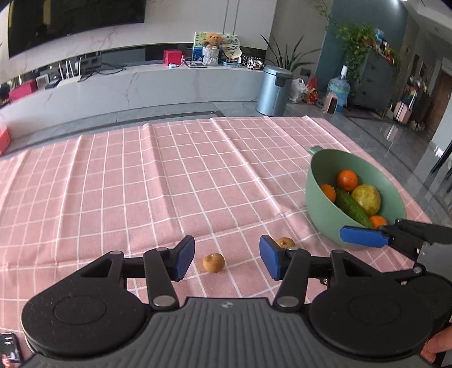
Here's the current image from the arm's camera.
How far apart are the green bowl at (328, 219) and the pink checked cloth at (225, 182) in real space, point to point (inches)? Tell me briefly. Roughly 7.2 inches.
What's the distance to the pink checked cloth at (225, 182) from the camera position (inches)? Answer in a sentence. That's 14.4 inches.
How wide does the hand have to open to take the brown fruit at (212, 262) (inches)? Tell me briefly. Just about 1.0 inches.
